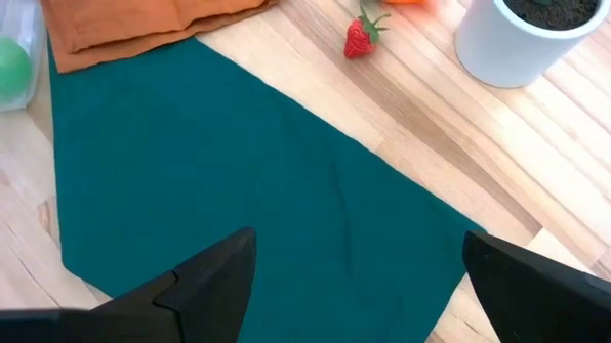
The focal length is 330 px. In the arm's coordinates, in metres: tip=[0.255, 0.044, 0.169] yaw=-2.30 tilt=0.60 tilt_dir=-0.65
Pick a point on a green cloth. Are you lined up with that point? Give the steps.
Green cloth: pixel (197, 158)
Where the gripper would land if lowered straight down: (349, 257)
Gap right in the picture ≈ -0.136 m
Gap up in the picture ≈ 0.086 m
Picture right, in the arm's axes = (cos(yaw), sin(yaw)) = (cos(-2.30), sin(-2.30)) = (-0.666, -0.746)
Picture up, in the arm's axes = (-sin(yaw), cos(yaw)) = (0.746, -0.666)
Move = gap right × picture right + gap up × picture up = -0.136 × (-0.666, -0.746) + 0.086 × (0.746, -0.666) = (0.155, 0.044) m
New position = tip + move = (0.255, 0.044) + (0.155, 0.044) = (0.410, 0.088) m
Distance to move = √(0.155² + 0.044²) = 0.161 m
Lined up (within 0.02 m)? 0.161 ≥ 0.02, so no
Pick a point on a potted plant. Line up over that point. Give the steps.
Potted plant: pixel (516, 34)
Where the gripper would land if lowered straight down: (349, 257)
Gap right in the picture ≈ 0.131 m
Gap up in the picture ≈ 0.169 m
Picture right, in the arm's axes = (cos(yaw), sin(yaw)) = (cos(-2.30), sin(-2.30)) = (-0.666, -0.746)
Picture up, in the arm's axes = (-sin(yaw), cos(yaw)) = (0.746, -0.666)
Move = gap right × picture right + gap up × picture up = 0.131 × (-0.666, -0.746) + 0.169 × (0.746, -0.666) = (0.039, -0.210) m
New position = tip + move = (0.255, 0.044) + (0.039, -0.210) = (0.294, -0.166) m
Distance to move = √(0.039² + (-0.210)²) = 0.214 m
Lined up already (within 0.02 m)? 0.214 ≥ 0.02, so no
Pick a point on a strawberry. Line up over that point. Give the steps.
Strawberry: pixel (363, 36)
Where the gripper would land if lowered straight down: (349, 257)
Gap right in the picture ≈ 0.015 m
Gap up in the picture ≈ 0.197 m
Picture right, in the arm's axes = (cos(yaw), sin(yaw)) = (cos(-2.30), sin(-2.30)) = (-0.666, -0.746)
Picture up, in the arm's axes = (-sin(yaw), cos(yaw)) = (0.746, -0.666)
Move = gap right × picture right + gap up × picture up = 0.015 × (-0.666, -0.746) + 0.197 × (0.746, -0.666) = (0.137, -0.142) m
New position = tip + move = (0.255, 0.044) + (0.137, -0.142) = (0.392, -0.098) m
Distance to move = √(0.137² + (-0.142)²) = 0.197 m
Lined up already (within 0.02 m)? 0.197 ≥ 0.02, so no
